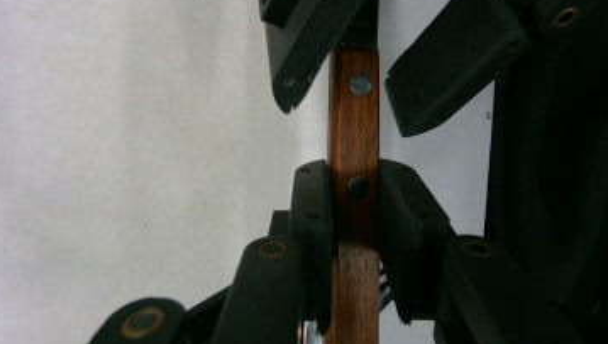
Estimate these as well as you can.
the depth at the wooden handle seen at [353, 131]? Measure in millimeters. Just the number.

85

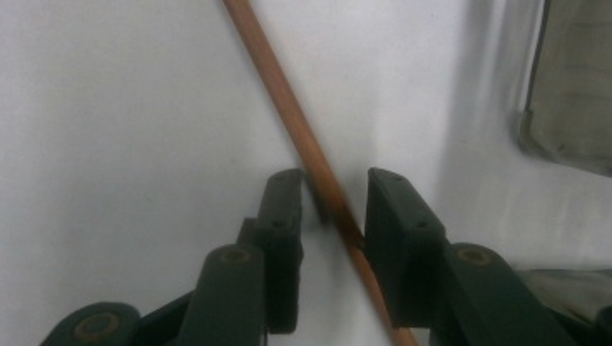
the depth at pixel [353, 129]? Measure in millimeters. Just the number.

109

